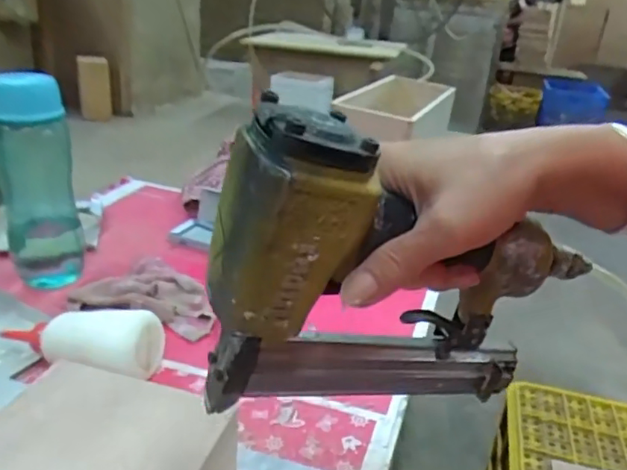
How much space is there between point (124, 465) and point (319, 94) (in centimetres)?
100.2

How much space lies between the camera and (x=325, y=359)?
0.322 m

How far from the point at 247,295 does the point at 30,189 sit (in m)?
0.518

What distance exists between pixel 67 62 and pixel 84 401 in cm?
113.3

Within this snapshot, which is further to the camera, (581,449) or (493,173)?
(581,449)

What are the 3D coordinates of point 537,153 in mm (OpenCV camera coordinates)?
(112, -41, 281)

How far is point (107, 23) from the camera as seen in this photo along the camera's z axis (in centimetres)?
127.7

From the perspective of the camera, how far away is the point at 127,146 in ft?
4.045

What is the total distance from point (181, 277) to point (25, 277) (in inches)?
7.45

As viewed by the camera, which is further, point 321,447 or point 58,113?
point 58,113

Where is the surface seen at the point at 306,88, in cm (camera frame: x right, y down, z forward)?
(-1.4, -30.8, 119.9)

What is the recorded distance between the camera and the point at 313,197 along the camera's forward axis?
237mm

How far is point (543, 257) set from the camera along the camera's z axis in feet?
1.065

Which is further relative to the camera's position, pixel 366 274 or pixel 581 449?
pixel 581 449

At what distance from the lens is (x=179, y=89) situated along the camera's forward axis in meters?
1.478

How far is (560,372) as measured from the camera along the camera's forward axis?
1.794 m

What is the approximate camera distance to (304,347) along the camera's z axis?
316mm

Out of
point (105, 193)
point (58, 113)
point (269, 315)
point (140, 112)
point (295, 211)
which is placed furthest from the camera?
point (140, 112)

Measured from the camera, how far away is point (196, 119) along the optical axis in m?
1.422

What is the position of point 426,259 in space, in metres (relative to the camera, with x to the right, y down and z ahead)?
(0.054, 0.012, 0.271)

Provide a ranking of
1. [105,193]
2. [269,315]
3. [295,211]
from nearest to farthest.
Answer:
1. [295,211]
2. [269,315]
3. [105,193]

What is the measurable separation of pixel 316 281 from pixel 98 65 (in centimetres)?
119.7

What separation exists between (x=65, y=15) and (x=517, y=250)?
119.9cm
